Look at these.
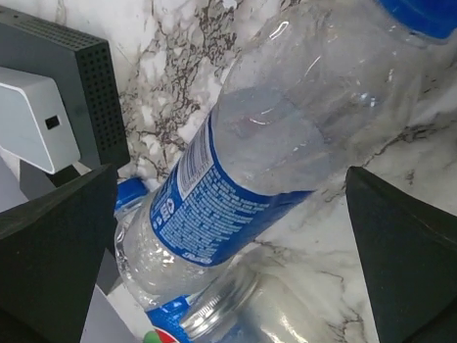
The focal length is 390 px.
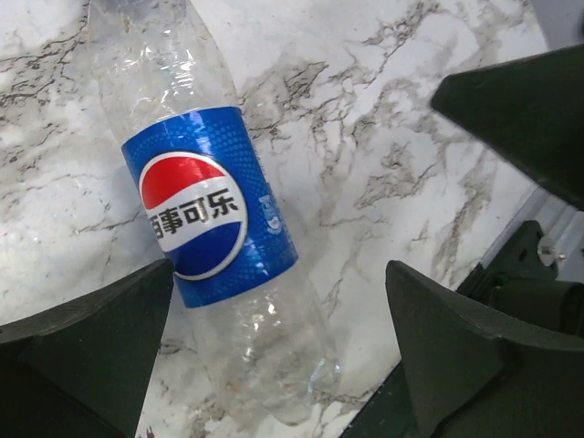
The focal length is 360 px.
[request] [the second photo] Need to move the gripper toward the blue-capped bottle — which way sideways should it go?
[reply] left
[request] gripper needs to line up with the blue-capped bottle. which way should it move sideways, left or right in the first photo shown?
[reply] right
